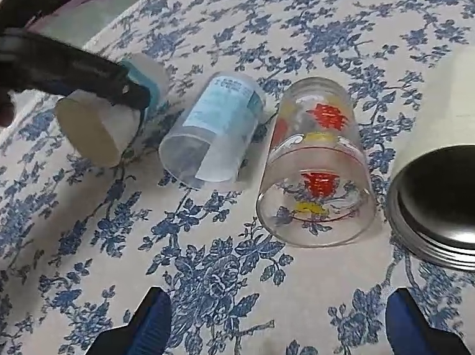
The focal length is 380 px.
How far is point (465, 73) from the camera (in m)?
0.199
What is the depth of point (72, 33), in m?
0.657
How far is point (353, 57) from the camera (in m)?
0.357
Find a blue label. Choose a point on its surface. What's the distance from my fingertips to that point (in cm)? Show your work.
Where the fingertips would meet: pixel (281, 304), depth ≈ 12.9 cm
Blue label: pixel (230, 104), depth ≈ 26.6 cm
Forward = object depth − fingertip depth = 26.6 − 12.9 = 13.7 cm
Right of the fingertips ≈ -3.5 cm
Down from the fingertips ≈ -10.4 cm
Total distance = √(forward² + right² + down²) = √(13.7² + (-3.5)² + (-10.4)²) = 17.6 cm
